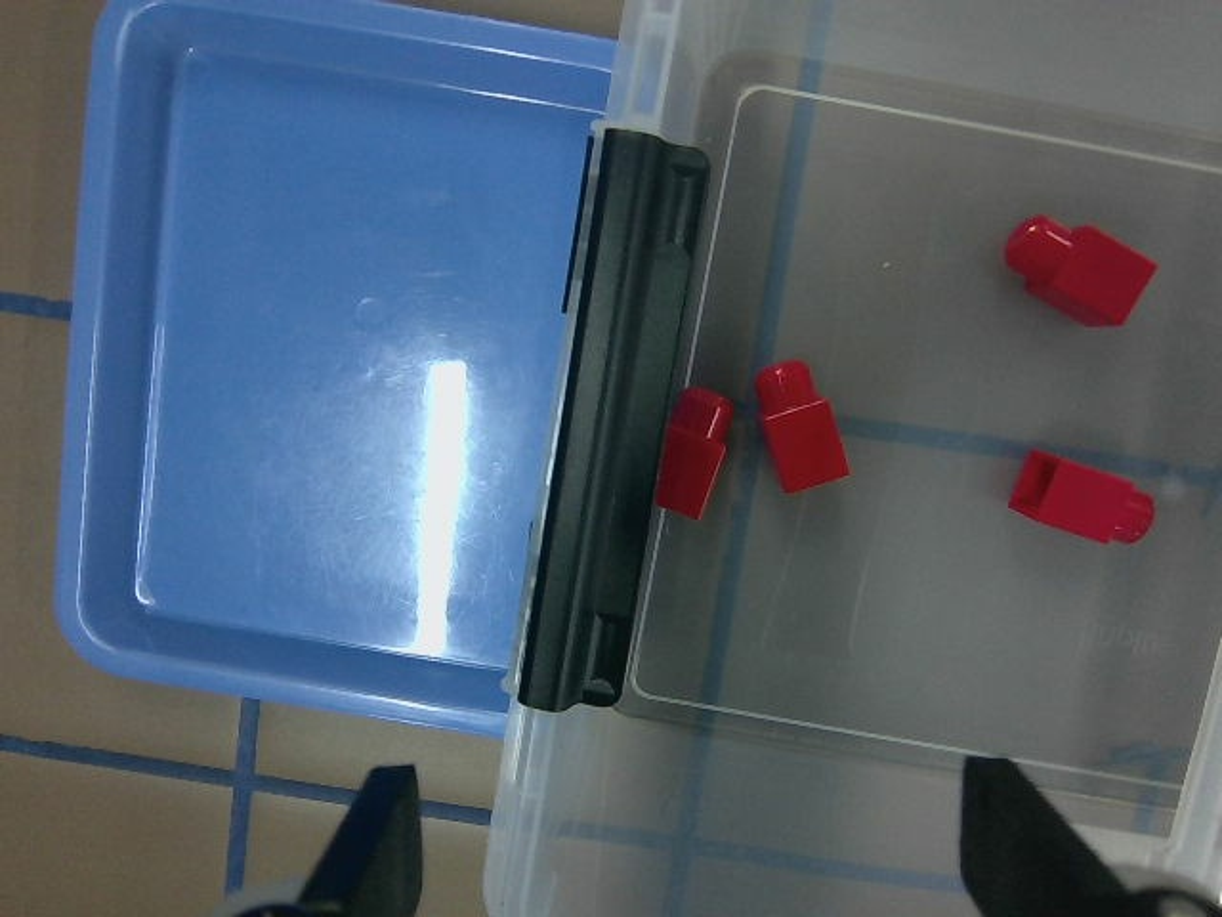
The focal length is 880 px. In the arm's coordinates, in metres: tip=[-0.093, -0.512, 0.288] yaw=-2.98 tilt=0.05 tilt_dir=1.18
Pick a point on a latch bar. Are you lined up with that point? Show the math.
Latch bar: pixel (611, 423)
Where the gripper would land: (657, 498)
Gap right in the image ≈ -0.017 m
Gap up in the image ≈ 0.052 m
Image right, in the arm's axes = (cos(yaw), sin(yaw)) = (cos(-2.98), sin(-2.98)) = (-0.987, -0.161)
Image up, in the arm's axes = (-sin(yaw), cos(yaw)) = (0.161, -0.987)
Move = gap right * image right + gap up * image up = -0.017 * (-0.987, -0.161) + 0.052 * (0.161, -0.987) = (0.025, -0.049) m
Goal = tip + move = (-0.093, -0.512) + (0.025, -0.049) = (-0.068, -0.561) m
Distance to move = sqrt(0.025^2 + (-0.049)^2) = 0.055 m
Lined up (within 0.02 m)? 0.055 >= 0.02, so no
